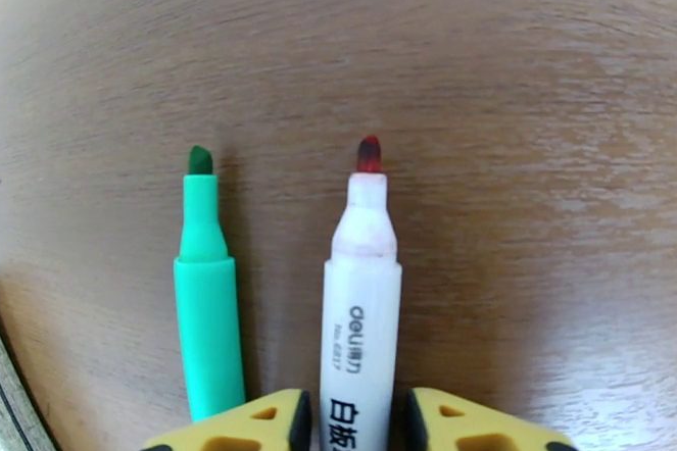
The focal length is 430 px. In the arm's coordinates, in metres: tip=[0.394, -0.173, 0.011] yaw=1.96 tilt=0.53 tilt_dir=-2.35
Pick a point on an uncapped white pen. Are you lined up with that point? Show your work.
Uncapped white pen: at (363, 315)
Spot straight below the gripper: (372, 400)
Offset right in the picture ~ 0.000 m
Offset up in the picture ~ 0.025 m
Picture right, in the arm's axes = (cos(yaw), sin(yaw)) = (cos(1.96), sin(1.96)) = (-0.379, 0.925)
Picture up, in the arm's axes = (-sin(yaw), cos(yaw)) = (-0.925, -0.379)
Move = offset right * picture right + offset up * picture up = 0.000 * (-0.379, 0.925) + 0.025 * (-0.925, -0.379) = (-0.023, -0.009) m
Goal = tip + move = (0.394, -0.173) + (-0.023, -0.009) = (0.371, -0.182) m
Length of the move = sqrt((-0.023)**2 + (-0.009)**2) = 0.025 m
Lined up (within 0.02 m)? 0.025 >= 0.02, so no
